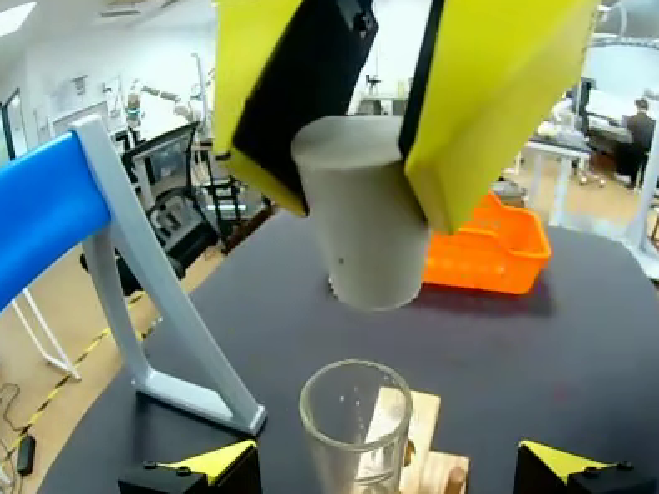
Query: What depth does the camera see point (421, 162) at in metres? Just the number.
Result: 0.063
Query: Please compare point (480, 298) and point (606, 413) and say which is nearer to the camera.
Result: point (606, 413)
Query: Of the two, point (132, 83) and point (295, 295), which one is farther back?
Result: point (132, 83)
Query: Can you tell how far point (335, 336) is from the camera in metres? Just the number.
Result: 0.373
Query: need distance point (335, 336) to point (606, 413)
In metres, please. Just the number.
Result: 0.295
